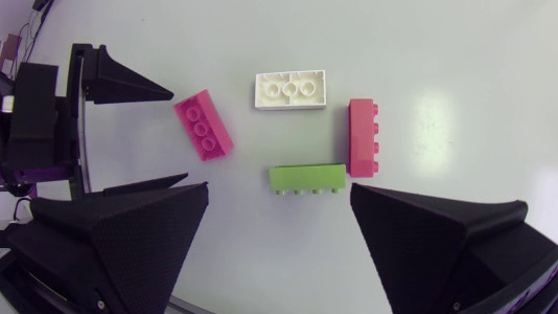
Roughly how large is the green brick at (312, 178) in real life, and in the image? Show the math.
Real span ~ 6.3 cm
Opposite edges: (268, 180), (346, 177)
Apparent span = sqrt((346 - 268)**2 + (180 - 177)**2) = 78 px
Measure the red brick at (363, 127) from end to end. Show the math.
Real span ~ 6.3 cm
Opposite edges: (363, 98), (363, 177)
Apparent span = 177 - 98 = 79 px
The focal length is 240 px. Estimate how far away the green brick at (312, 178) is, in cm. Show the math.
Distance from the camera = focal length * real span / apparent span = 240 * 6.3 / 78 = 19.4 cm
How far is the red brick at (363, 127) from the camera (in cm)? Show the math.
Distance from the camera = focal length * real span / apparent span = 240 * 6.3 / 79 = 19.1 cm
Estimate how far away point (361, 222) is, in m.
0.100
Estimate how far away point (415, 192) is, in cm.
19.4
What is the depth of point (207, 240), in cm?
23.9
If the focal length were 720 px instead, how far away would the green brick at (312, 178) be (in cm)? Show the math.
Distance from the camera = focal length * real span / apparent span = 720 * 6.3 / 78 = 58.2 cm
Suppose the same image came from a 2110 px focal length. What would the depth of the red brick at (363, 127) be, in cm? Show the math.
Distance from the camera = focal length * real span / apparent span = 2110 * 6.3 / 79 = 168.3 cm
